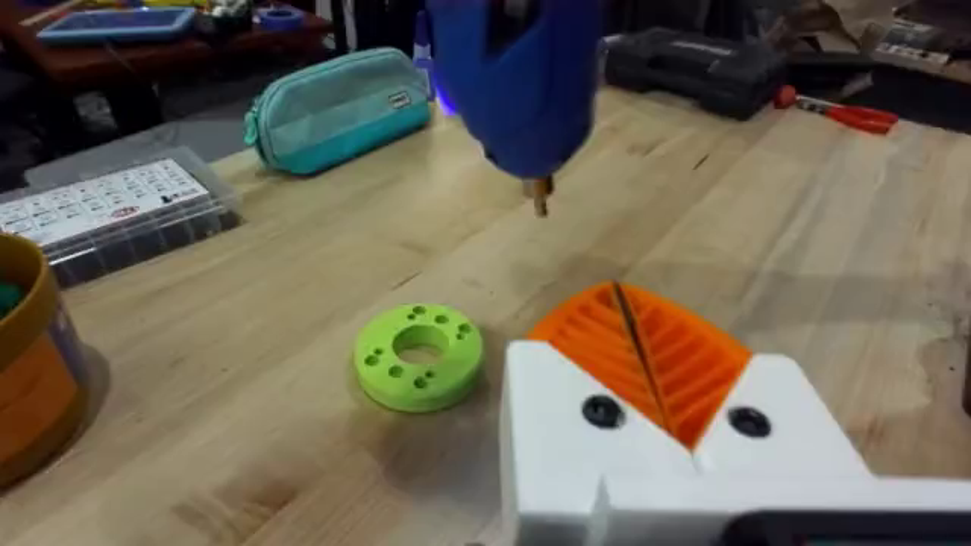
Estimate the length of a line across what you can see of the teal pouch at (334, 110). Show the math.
Actual size ≈ 10.3 cm
Edge pixels: (317, 65), (353, 156)
Size in the image = √((353 − 317)² + (156 − 65)²) = 98 px
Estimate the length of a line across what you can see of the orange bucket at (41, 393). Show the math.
Actual size ≈ 11.8 cm
Edge pixels: (43, 255), (43, 463)
Size in the image = 463 − 255 = 208 px
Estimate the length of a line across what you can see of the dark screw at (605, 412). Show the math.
Actual size ≈ 1.0 cm
Edge pixels: (583, 412), (622, 412)
Size in the image = 622 − 583 = 39 px
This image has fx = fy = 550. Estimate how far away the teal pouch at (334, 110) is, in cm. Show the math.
Distance = focal length × actual size ÷ size in the image = 550 × 10.3 ÷ 98 = 57.8 cm
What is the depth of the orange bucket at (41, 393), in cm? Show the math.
Distance = focal length × actual size ÷ size in the image = 550 × 11.8 ÷ 208 = 31.2 cm
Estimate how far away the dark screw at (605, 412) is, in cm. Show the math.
Distance = focal length × actual size ÷ size in the image = 550 × 1.0 ÷ 39 = 14.1 cm
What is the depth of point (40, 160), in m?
2.311
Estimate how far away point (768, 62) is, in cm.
78.4
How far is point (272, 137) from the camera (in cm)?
57.1
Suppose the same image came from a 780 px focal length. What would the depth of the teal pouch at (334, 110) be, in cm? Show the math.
Distance = focal length × actual size ÷ size in the image = 780 × 10.3 ÷ 98 = 82.0 cm
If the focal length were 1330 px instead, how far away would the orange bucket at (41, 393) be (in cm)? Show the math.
Distance = focal length × actual size ÷ size in the image = 1330 × 11.8 ÷ 208 = 75.5 cm
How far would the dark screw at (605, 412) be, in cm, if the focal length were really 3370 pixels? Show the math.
Distance = focal length × actual size ÷ size in the image = 3370 × 1.0 ÷ 39 = 86.4 cm
